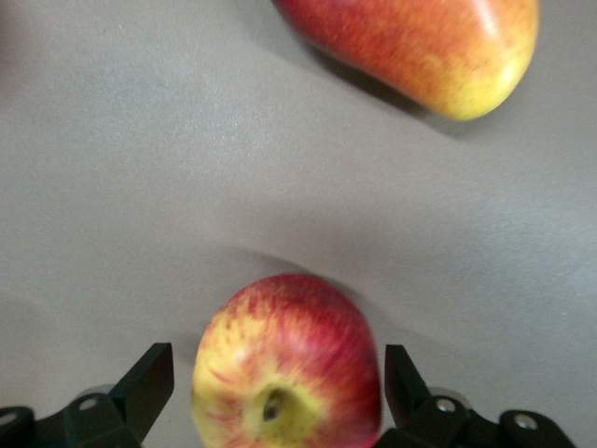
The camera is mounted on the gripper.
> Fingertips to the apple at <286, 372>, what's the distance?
53 mm
